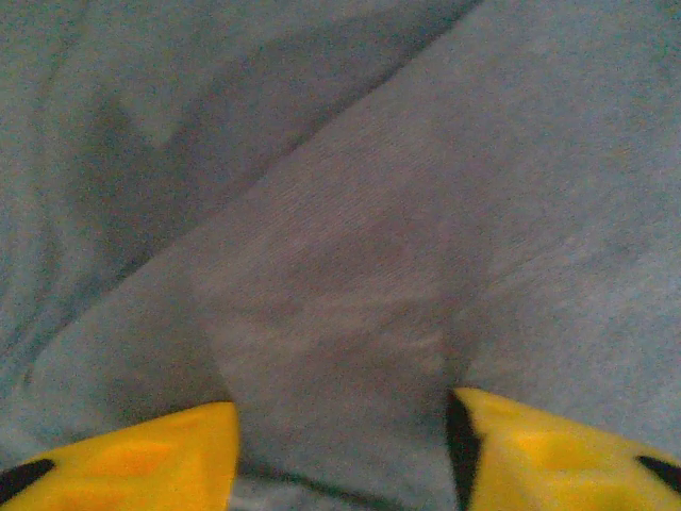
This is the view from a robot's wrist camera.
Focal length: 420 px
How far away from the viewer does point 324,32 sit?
7.1cm

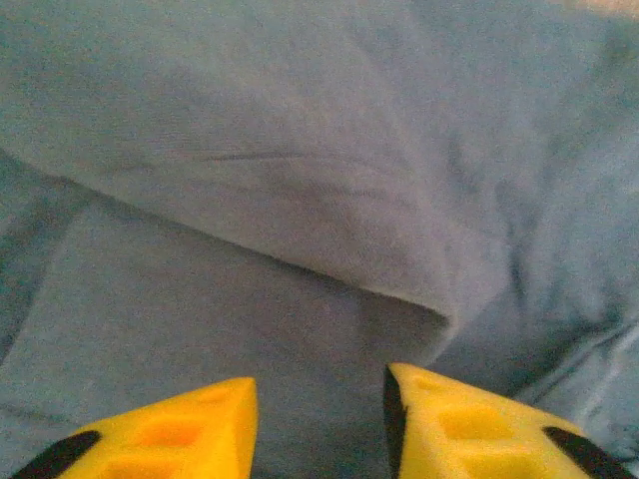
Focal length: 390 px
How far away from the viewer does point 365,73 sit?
13.1cm

